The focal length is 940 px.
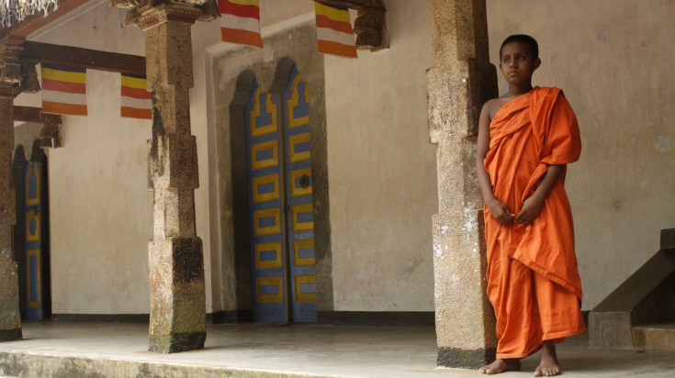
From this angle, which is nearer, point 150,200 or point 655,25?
point 655,25

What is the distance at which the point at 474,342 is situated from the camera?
553 centimetres

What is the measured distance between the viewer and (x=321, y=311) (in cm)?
1135

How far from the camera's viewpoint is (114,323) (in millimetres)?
14477

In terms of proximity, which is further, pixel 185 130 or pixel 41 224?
pixel 41 224

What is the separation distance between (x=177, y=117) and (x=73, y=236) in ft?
29.2

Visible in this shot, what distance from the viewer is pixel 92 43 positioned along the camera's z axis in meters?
15.4

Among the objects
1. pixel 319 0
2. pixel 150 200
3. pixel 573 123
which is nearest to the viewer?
pixel 573 123

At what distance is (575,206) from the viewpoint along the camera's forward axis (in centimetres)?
866

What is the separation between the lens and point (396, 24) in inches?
413

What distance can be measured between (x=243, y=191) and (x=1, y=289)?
136 inches

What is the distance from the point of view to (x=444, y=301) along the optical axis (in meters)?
5.71

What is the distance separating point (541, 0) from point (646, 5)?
1137 millimetres

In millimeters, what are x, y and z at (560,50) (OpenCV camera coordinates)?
(2088, -1302, 8750)

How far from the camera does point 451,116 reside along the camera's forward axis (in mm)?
5773

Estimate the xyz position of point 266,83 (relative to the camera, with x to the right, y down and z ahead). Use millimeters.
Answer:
(-920, -1368, 12164)

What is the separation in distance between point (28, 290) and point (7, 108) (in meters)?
7.79

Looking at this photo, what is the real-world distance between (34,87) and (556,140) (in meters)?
7.82

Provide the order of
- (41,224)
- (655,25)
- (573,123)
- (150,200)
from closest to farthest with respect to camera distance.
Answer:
1. (573,123)
2. (655,25)
3. (150,200)
4. (41,224)

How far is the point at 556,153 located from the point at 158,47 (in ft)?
13.9

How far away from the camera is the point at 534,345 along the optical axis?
5227mm

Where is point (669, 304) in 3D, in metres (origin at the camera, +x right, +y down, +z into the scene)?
(2.45, 0.85, 6.88)
